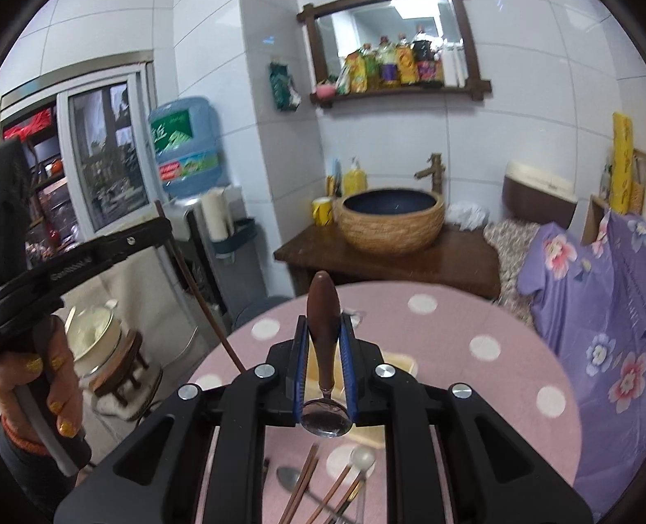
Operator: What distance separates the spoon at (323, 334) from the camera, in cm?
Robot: approx. 11.1 centimetres
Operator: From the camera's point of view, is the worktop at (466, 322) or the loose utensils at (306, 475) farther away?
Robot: the worktop
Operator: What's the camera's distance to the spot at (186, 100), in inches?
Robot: approx. 25.9 inches
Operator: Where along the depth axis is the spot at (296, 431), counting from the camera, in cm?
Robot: approx. 34.2 centimetres
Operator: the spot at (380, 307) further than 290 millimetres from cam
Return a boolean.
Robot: true
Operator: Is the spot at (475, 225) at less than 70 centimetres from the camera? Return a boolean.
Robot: false
